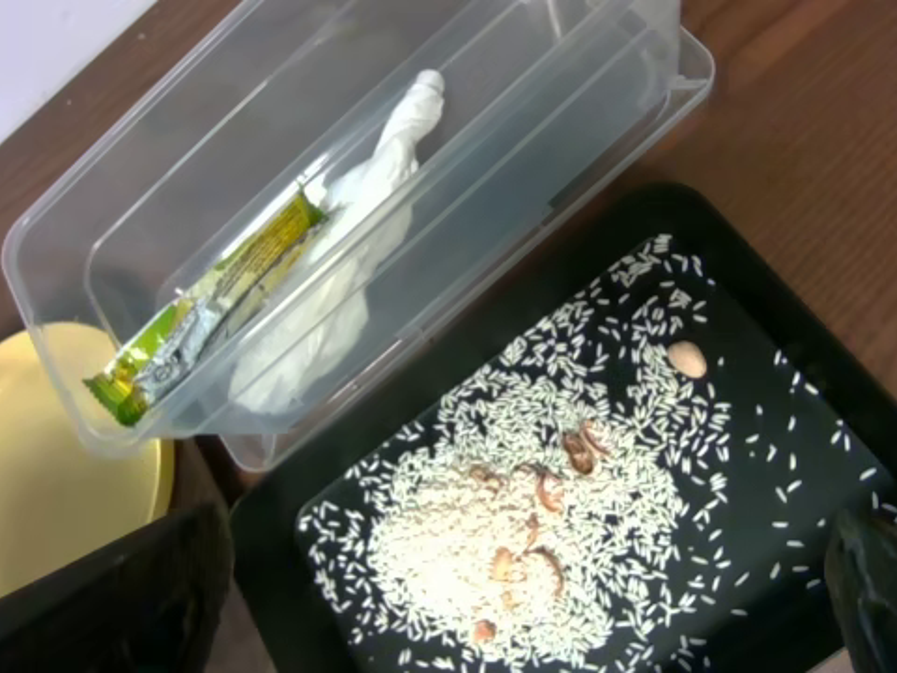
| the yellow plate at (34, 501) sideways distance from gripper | left 291 mm |
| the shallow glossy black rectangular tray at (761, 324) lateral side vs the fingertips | right |
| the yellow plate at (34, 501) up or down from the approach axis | down |
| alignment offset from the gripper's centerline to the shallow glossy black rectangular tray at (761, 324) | right 107 mm / down 39 mm |
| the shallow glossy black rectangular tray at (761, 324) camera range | 274 mm |
